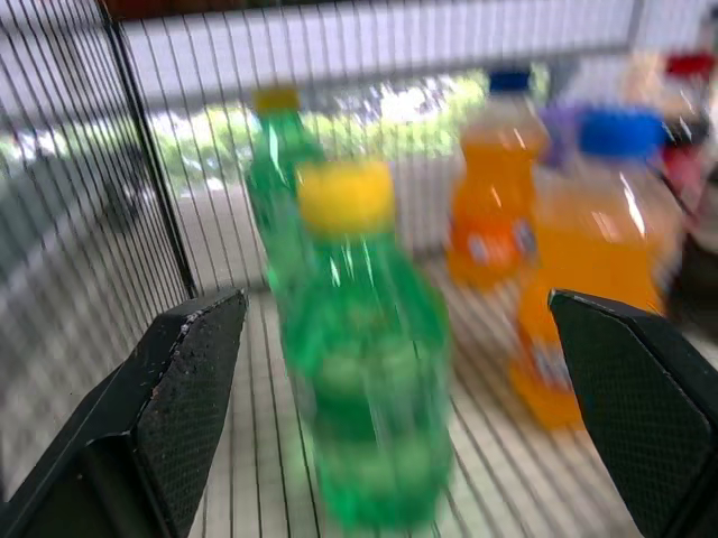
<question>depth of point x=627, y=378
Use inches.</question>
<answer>I'd say 2.9 in.</answer>
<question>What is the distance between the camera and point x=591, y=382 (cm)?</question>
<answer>Depth: 8.6 cm.</answer>
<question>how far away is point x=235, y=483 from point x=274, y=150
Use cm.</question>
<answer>approx 19.7 cm</answer>
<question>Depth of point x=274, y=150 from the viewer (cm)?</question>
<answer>28.5 cm from the camera.</answer>
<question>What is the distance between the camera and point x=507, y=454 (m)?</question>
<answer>Close to 0.229 m.</answer>
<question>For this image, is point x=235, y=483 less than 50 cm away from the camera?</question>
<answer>yes</answer>
